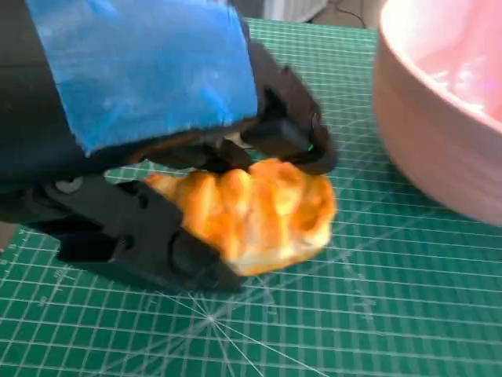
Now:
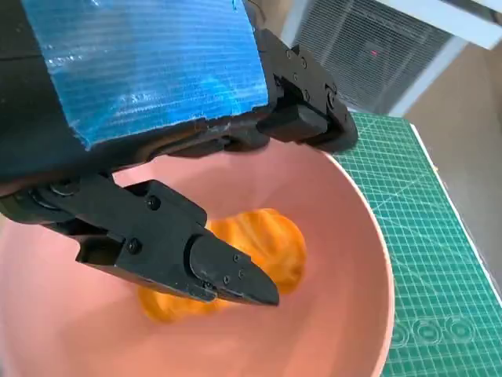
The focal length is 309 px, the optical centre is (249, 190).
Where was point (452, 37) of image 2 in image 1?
out of view
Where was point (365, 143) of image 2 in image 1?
out of view
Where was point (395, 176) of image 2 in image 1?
out of view
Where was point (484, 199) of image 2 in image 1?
out of view
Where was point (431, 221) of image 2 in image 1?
out of view
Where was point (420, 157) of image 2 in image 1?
out of view
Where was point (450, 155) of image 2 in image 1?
out of view
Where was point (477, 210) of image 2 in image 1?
out of view
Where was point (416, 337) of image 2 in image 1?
out of view
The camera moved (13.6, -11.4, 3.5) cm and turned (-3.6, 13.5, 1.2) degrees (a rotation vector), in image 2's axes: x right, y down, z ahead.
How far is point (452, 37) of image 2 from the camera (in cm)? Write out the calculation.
In image 1: out of view, so can't triangulate
Estimated depth ≈ 89.9 cm
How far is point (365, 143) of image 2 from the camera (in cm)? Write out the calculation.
In image 1: out of view, so can't triangulate
Estimated depth ≈ 38.0 cm
